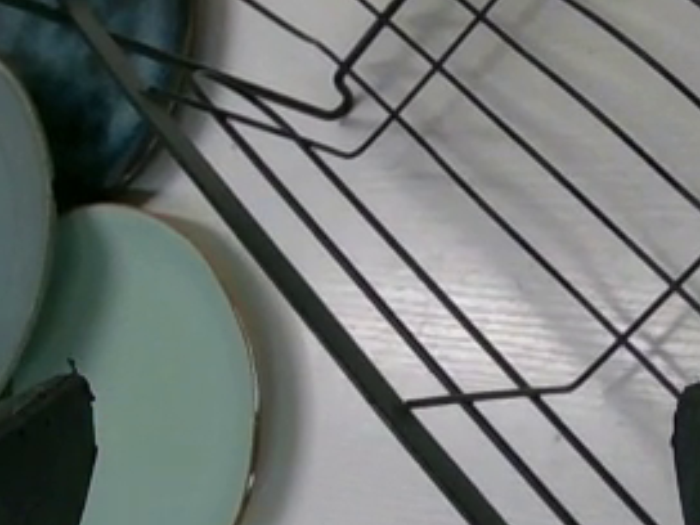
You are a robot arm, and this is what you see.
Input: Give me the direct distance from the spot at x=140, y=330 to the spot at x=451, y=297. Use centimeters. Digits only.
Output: 15.8
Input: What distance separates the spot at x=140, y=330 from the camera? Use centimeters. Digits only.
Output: 48.4
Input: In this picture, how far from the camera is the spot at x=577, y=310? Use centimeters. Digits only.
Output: 38.7
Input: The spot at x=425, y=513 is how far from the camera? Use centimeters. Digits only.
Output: 40.7
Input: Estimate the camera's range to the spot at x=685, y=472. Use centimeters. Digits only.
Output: 13.9
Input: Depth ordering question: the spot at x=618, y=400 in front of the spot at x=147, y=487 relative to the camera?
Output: yes
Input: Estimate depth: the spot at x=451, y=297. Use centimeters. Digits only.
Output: 41.4
